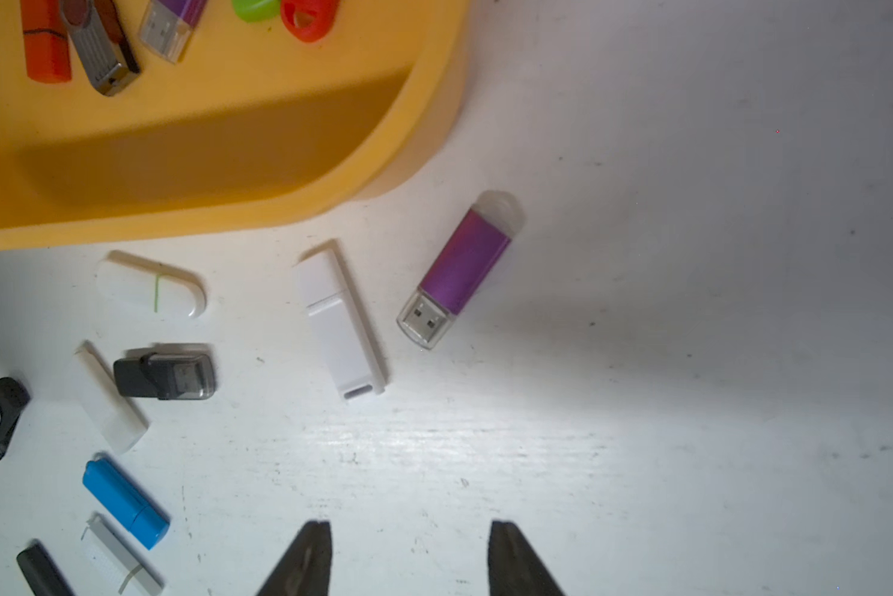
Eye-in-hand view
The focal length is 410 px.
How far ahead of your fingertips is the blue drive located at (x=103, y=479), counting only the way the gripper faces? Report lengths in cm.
Roughly 8.4 cm.
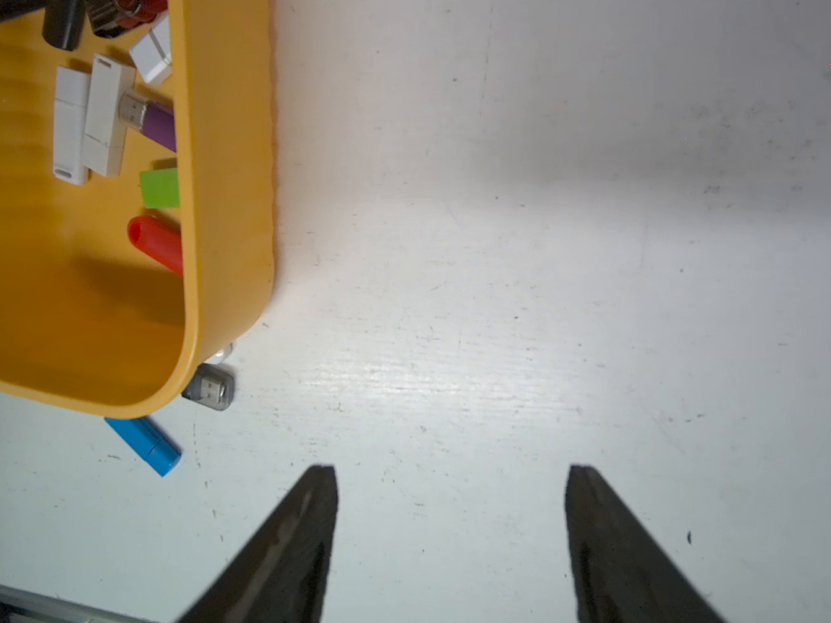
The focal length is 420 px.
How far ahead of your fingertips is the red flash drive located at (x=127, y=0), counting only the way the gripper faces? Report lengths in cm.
Roughly 16.0 cm.
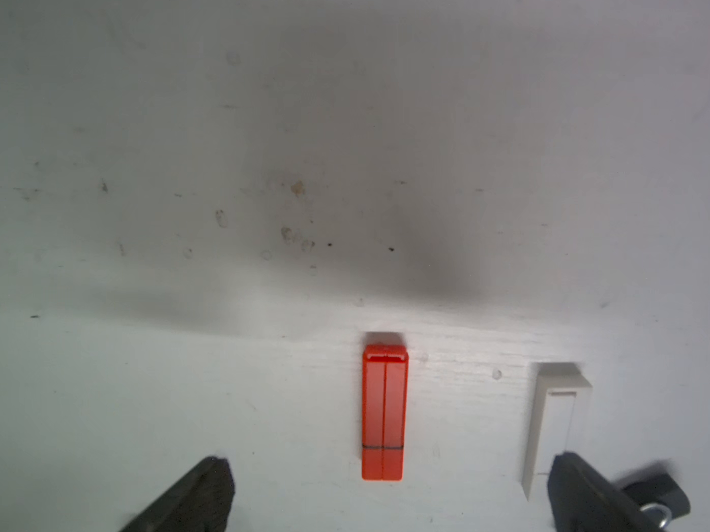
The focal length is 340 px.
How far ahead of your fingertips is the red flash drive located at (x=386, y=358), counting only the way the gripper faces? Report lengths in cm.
Roughly 3.6 cm.
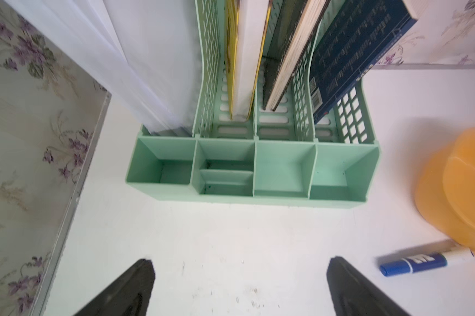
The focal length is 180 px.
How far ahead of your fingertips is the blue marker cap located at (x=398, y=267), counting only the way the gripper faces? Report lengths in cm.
Roughly 10.5 cm.
